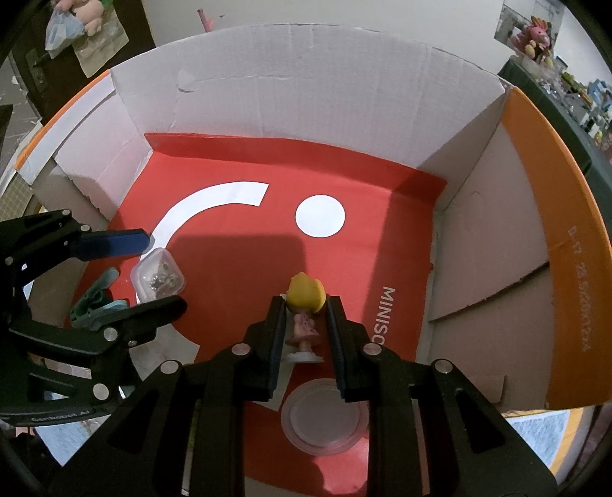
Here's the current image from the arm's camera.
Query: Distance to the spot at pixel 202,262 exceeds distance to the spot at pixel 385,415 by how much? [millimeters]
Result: Around 102mm
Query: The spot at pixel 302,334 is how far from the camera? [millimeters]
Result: Around 104mm
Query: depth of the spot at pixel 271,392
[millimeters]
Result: Around 62mm
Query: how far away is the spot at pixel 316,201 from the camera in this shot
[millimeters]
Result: Around 157mm
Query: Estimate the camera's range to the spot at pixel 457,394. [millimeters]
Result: Around 46mm
